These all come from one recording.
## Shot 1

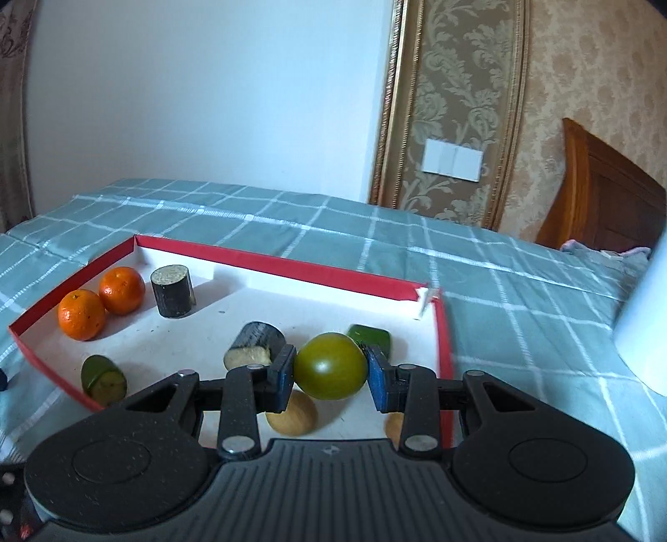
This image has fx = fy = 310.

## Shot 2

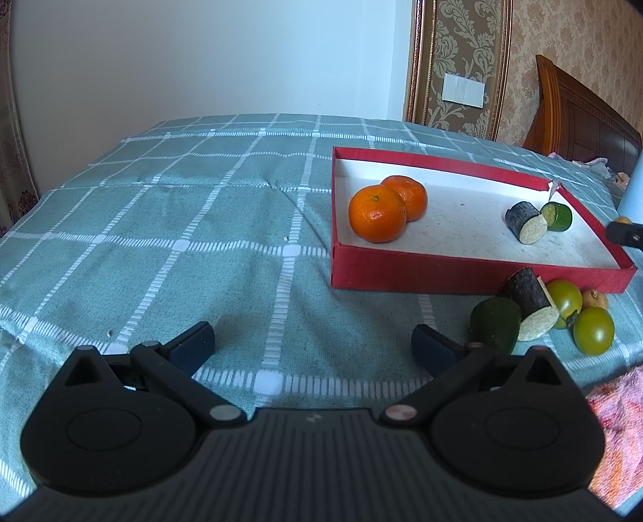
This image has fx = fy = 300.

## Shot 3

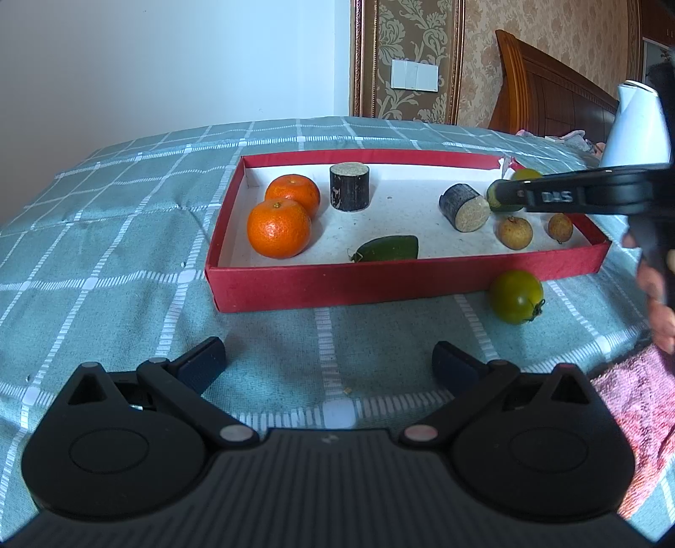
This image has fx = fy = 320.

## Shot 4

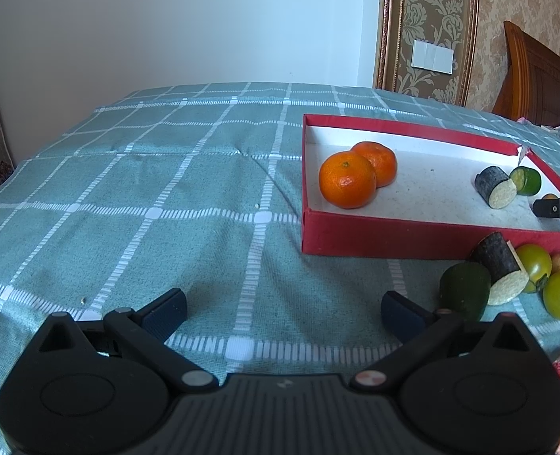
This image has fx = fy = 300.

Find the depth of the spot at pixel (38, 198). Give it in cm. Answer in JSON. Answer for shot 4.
{"answer_cm": 23.5}
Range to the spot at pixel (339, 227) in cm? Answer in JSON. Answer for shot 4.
{"answer_cm": 16.9}
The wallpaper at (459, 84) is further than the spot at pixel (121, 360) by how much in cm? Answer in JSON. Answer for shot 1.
{"answer_cm": 44.8}
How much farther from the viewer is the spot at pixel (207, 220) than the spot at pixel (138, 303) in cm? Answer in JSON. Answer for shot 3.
{"answer_cm": 8.4}
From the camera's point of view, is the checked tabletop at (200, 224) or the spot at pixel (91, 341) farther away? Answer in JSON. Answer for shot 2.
{"answer": "checked tabletop at (200, 224)"}
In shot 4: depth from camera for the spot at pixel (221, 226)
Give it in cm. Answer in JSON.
{"answer_cm": 20.8}
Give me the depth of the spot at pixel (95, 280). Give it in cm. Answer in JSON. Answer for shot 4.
{"answer_cm": 16.2}
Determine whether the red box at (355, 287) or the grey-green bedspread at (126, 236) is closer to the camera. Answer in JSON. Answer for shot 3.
{"answer": "red box"}
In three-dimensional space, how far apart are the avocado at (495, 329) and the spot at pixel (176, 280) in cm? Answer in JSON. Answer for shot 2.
{"answer_cm": 19.7}
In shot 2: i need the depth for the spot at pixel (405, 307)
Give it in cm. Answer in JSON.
{"answer_cm": 17.7}
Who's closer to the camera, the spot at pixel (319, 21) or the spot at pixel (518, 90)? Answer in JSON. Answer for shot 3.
{"answer": "spot at pixel (319, 21)"}
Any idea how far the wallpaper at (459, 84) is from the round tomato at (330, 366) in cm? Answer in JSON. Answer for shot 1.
{"answer_cm": 81.4}
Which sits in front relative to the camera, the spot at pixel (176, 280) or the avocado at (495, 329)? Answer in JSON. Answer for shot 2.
{"answer": "avocado at (495, 329)"}
